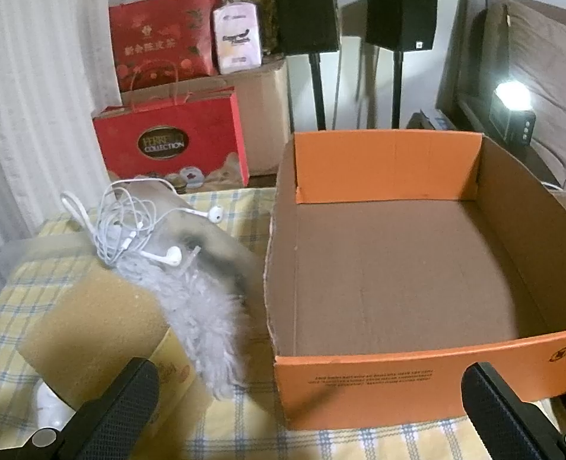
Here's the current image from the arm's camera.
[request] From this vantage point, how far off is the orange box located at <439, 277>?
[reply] Around 13.1 in
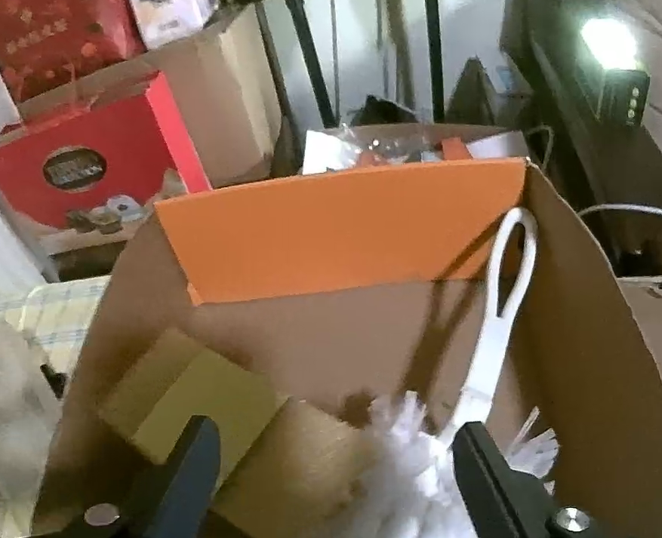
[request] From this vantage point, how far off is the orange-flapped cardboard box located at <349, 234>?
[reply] Around 11.4 in
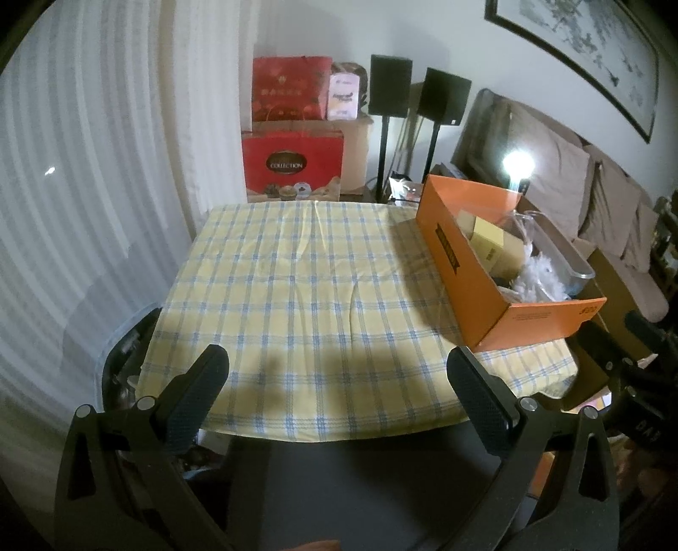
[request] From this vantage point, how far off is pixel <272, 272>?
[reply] Around 13.9 in
